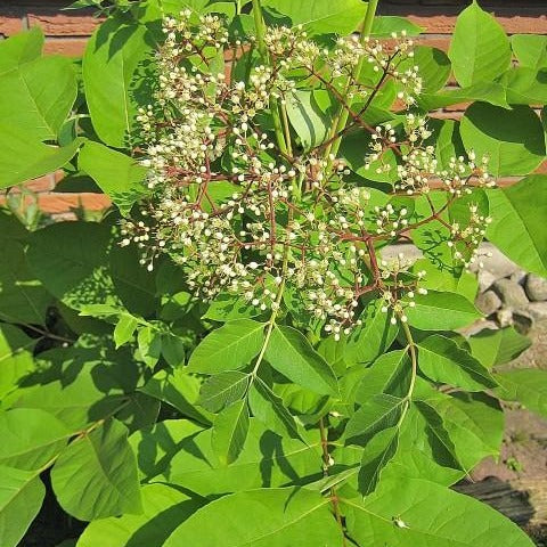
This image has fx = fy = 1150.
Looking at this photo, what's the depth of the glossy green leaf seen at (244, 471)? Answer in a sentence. The depth is 117.5 cm.
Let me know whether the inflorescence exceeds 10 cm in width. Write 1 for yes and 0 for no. 1
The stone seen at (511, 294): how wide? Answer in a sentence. My estimate is 4.2 cm.
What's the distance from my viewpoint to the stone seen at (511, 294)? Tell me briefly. Looks like 207.6 cm.
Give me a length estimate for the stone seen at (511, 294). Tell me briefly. Probably 6.9 cm.
